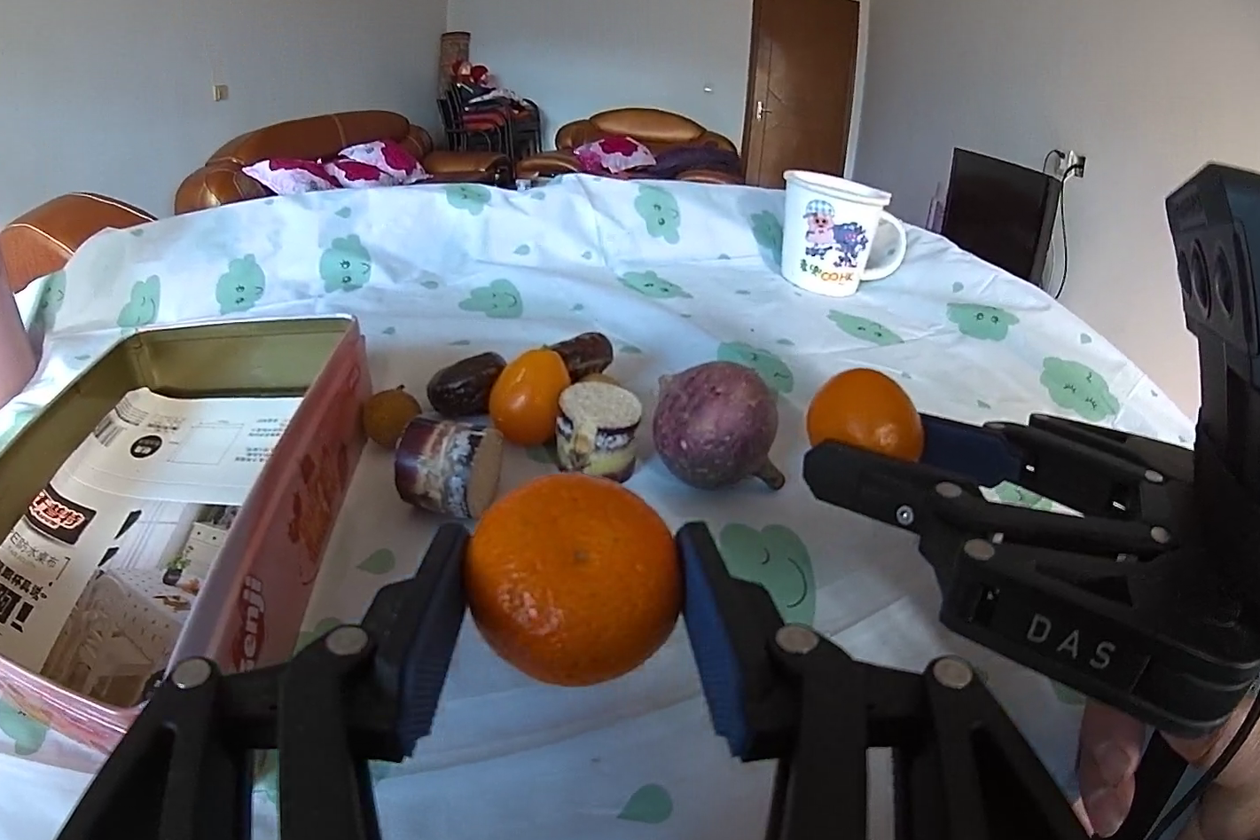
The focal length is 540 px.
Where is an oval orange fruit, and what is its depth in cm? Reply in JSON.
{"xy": [570, 562], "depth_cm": 10.0}
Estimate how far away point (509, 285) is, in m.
0.400
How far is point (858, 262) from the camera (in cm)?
42.2
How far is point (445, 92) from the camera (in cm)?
382.4
